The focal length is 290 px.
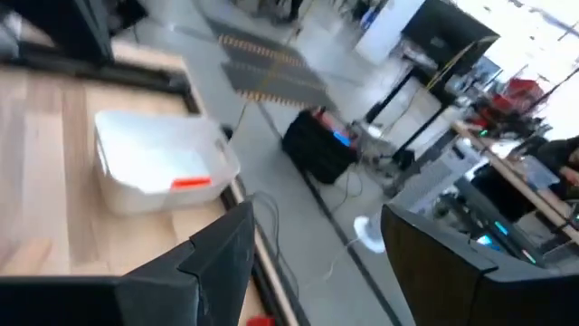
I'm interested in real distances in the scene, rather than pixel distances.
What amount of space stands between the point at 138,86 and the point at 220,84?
2063mm

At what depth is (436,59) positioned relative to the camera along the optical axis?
8.679ft

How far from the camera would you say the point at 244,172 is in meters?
1.96

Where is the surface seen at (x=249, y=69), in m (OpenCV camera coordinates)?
(-0.474, -1.018, 3.115)

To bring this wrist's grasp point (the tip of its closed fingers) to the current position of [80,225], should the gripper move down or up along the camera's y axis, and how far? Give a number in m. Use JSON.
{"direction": "down", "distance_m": 0.061}

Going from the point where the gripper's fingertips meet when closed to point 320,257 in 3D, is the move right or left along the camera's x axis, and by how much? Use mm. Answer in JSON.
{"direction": "right", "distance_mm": 153}

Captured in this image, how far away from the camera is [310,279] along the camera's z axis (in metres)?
1.63

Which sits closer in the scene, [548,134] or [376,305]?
[376,305]

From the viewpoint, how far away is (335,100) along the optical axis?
12.784ft

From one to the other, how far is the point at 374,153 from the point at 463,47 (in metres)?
1.39

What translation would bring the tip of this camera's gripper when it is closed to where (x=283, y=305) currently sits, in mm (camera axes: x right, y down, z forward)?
(-26, 197, 339)

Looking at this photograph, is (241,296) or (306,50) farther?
(306,50)

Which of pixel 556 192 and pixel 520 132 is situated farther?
pixel 520 132

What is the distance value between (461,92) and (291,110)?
1604mm

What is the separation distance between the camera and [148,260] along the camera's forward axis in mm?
400

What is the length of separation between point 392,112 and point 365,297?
2852 millimetres

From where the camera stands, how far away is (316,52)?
481.1cm

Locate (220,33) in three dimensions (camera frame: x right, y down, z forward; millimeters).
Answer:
(-854, -1520, 3385)

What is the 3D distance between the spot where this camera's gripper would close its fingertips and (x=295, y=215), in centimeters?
184.9

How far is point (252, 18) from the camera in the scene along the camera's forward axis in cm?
439.7

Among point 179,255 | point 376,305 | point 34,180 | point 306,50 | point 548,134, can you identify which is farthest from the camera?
point 306,50

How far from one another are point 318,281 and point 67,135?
1.47 metres

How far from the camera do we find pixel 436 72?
2.70m

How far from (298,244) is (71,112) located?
4.761 feet

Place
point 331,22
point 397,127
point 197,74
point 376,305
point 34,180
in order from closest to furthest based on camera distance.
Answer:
point 34,180 < point 376,305 < point 197,74 < point 397,127 < point 331,22

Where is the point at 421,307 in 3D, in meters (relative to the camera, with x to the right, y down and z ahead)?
(0.035, 0.039, 0.080)

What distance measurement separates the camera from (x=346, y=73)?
15.978 feet
